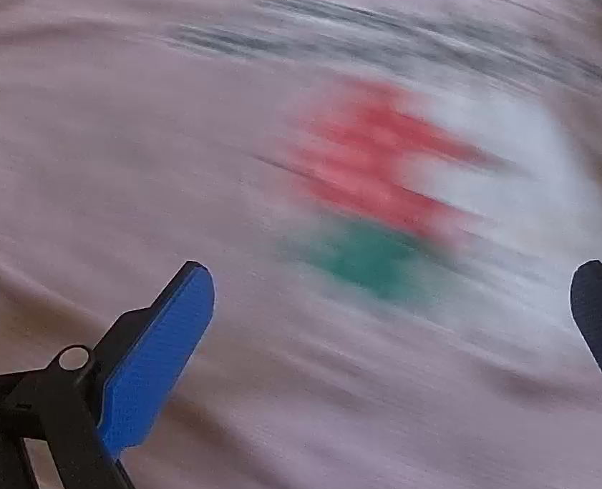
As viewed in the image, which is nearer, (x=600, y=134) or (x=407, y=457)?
(x=407, y=457)

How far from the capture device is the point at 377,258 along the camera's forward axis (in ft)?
0.557

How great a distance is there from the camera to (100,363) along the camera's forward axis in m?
0.079

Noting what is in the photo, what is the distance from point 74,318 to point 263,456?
8.5 centimetres

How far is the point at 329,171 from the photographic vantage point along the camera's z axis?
186 millimetres

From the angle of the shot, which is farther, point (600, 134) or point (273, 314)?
point (600, 134)

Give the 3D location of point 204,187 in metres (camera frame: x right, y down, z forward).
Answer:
(-0.041, -0.023, 0.183)

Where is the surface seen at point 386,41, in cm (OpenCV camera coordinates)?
(4.5, -11.0, 21.8)

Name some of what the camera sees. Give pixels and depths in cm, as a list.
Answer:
- pale pink sheet (32, 191): 18.3 cm

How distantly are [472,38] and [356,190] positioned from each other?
0.417ft

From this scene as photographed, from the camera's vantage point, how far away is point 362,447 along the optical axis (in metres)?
0.138

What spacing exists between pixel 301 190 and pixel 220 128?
4.9 centimetres

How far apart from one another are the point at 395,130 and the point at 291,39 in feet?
0.255

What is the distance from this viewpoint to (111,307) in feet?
0.529

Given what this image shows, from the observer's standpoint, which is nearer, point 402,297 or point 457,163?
point 402,297

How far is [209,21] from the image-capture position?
0.221 meters

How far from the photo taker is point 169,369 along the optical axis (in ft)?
0.313

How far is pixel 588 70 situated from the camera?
0.211 m
